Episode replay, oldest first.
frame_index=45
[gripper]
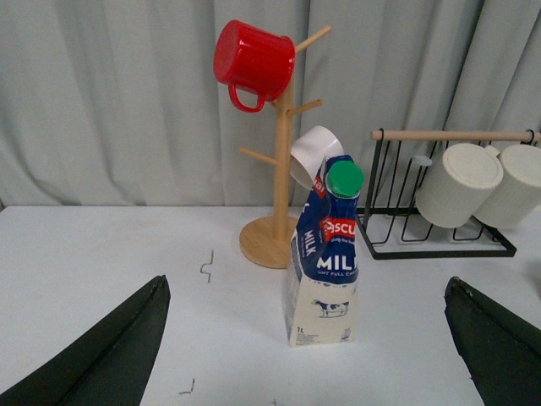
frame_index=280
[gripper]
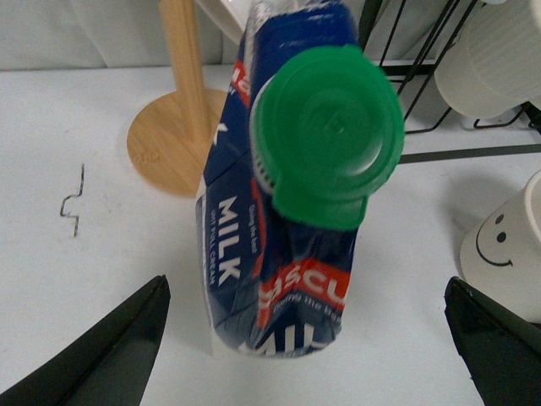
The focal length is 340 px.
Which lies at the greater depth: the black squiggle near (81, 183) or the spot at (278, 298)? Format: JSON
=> {"answer": "black squiggle near (81, 183)"}
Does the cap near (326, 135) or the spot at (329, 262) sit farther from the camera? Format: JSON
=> {"answer": "spot at (329, 262)"}
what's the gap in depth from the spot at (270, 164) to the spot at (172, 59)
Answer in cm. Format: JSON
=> {"answer_cm": 16.4}
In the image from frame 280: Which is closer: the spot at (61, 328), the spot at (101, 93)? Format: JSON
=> {"answer": "spot at (61, 328)"}
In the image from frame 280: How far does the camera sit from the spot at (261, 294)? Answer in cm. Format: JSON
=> {"answer_cm": 8.4}
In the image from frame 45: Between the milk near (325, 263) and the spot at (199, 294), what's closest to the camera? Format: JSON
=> {"answer": "milk near (325, 263)"}
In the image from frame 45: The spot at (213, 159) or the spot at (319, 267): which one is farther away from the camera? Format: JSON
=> {"answer": "spot at (213, 159)"}
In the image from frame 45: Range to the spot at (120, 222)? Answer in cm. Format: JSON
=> {"answer_cm": 58.6}
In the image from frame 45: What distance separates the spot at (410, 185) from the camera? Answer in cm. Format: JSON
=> {"answer_cm": 58.5}
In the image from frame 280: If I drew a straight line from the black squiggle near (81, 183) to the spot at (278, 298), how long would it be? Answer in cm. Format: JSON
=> {"answer_cm": 26.1}
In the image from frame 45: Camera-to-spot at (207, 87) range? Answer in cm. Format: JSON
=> {"answer_cm": 48.6}
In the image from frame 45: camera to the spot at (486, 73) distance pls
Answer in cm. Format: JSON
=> {"answer_cm": 48.4}
